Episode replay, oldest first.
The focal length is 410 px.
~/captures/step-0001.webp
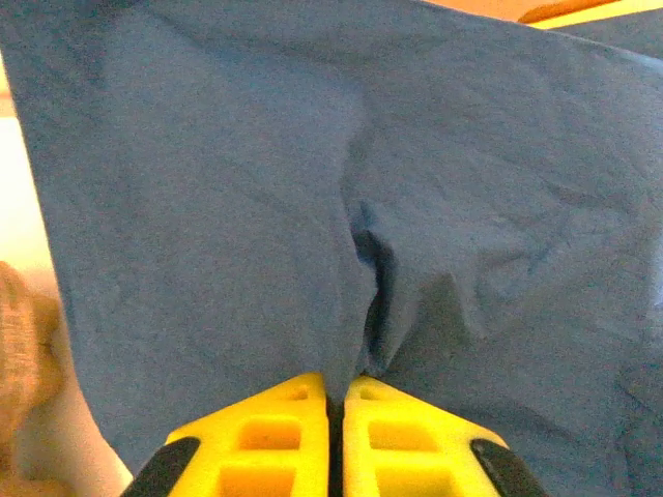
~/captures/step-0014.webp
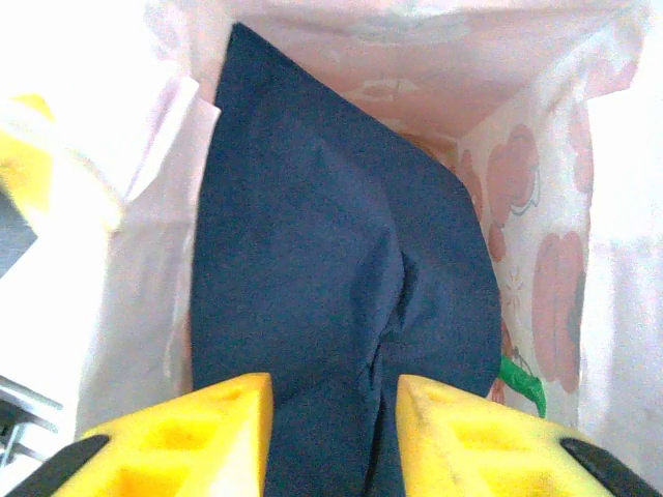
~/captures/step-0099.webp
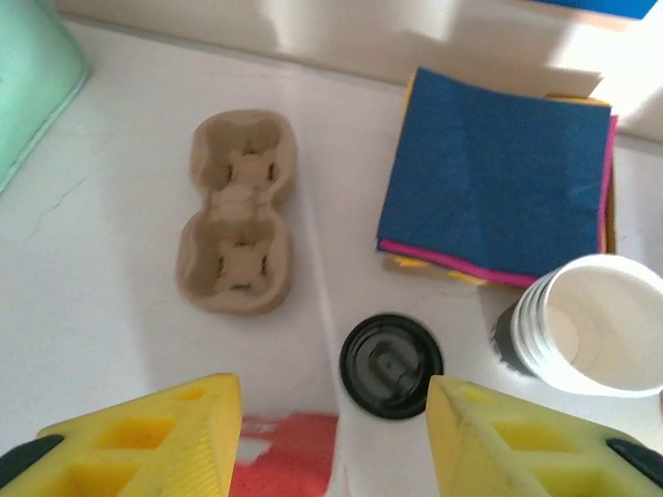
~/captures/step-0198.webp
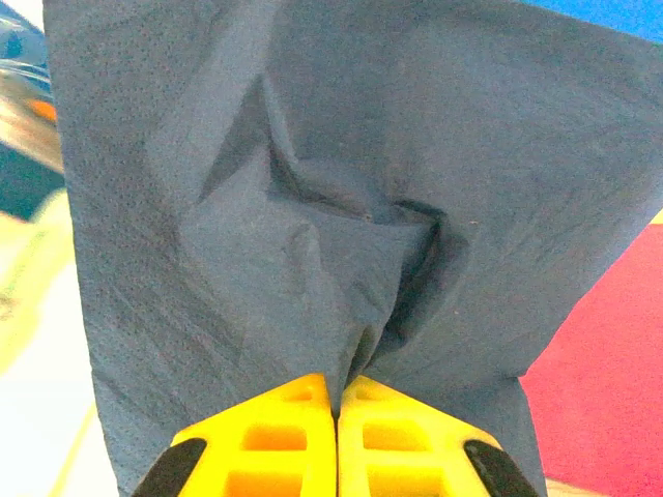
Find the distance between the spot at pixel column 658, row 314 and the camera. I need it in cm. 29.2 centimeters
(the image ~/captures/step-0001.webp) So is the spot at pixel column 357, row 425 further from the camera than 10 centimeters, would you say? nope
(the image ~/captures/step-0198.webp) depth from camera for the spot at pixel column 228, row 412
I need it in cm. 7.2 centimeters
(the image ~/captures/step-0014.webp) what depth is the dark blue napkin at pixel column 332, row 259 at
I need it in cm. 14.3 centimeters
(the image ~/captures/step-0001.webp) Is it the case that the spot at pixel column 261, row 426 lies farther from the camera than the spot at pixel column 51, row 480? nope
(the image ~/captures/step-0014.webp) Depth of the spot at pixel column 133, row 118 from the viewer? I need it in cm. 8.6 centimeters
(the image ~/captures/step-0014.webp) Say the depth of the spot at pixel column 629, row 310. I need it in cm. 10.2 centimeters
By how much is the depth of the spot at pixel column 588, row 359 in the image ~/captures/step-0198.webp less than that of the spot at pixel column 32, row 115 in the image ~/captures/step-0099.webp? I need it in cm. 18.5 centimeters
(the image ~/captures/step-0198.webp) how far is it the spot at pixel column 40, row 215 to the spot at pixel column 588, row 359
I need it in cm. 62.0 centimeters
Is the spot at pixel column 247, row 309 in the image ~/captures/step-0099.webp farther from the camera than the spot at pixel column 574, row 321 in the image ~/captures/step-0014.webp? yep
